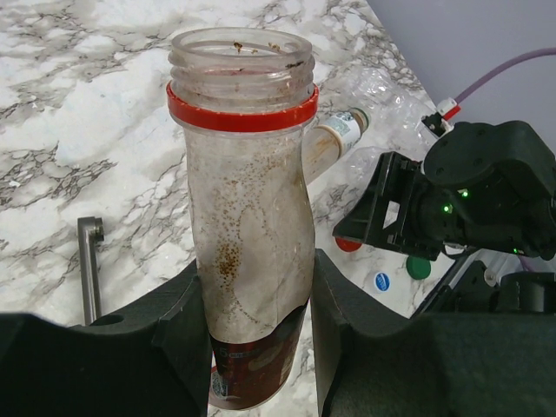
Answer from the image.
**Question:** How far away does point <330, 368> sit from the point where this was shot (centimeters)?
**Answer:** 8.1cm, roughly.

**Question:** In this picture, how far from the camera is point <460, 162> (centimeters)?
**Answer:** Maybe 25.1cm.

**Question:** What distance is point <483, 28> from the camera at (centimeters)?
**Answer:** Approximately 57.1cm.

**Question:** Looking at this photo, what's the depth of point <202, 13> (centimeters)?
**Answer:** The depth is 47.1cm.

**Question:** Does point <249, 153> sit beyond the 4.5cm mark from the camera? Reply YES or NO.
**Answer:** YES

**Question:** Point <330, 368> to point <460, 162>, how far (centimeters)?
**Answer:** That's roughly 22.1cm.

